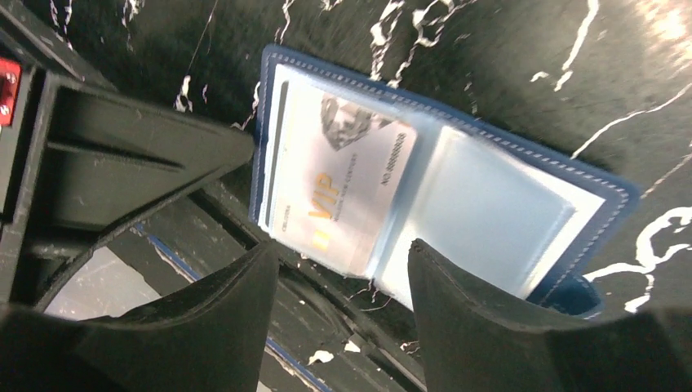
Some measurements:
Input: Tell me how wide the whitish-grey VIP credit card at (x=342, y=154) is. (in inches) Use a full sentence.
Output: The whitish-grey VIP credit card at (x=342, y=154) is roughly 2.4 inches across.
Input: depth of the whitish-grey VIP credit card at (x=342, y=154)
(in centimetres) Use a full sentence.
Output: The z-distance from the camera to the whitish-grey VIP credit card at (x=342, y=154) is 15.8 centimetres.
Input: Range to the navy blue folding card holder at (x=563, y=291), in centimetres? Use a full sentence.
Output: The navy blue folding card holder at (x=563, y=291) has a depth from the camera of 16.1 centimetres.
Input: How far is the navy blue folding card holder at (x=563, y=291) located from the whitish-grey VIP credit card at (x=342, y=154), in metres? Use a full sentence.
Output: The real-world distance between the navy blue folding card holder at (x=563, y=291) and the whitish-grey VIP credit card at (x=342, y=154) is approximately 0.119 metres.
